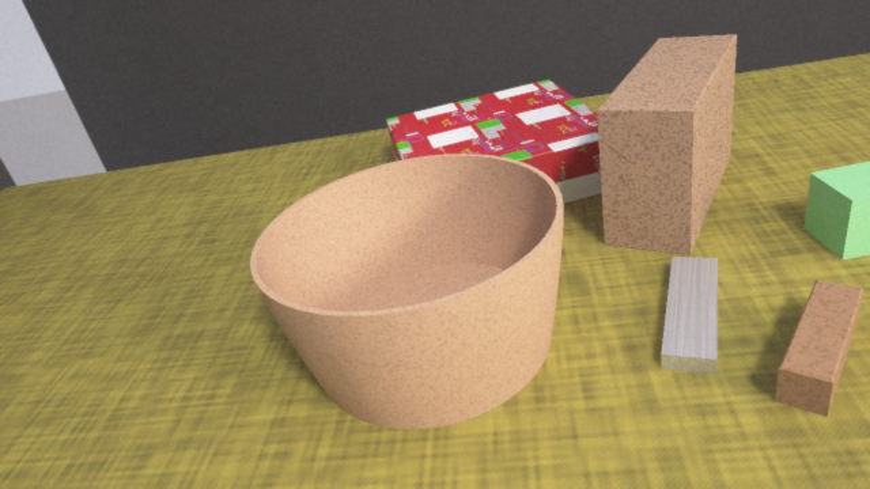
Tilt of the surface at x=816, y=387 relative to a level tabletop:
90 deg
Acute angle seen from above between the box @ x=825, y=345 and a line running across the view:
52 deg
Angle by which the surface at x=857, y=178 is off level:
0 deg
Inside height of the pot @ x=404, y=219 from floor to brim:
6.2 cm
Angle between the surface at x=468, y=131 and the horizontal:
0 deg
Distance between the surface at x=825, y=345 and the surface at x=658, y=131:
12.3 cm
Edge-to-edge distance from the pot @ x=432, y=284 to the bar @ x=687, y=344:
4.7 cm
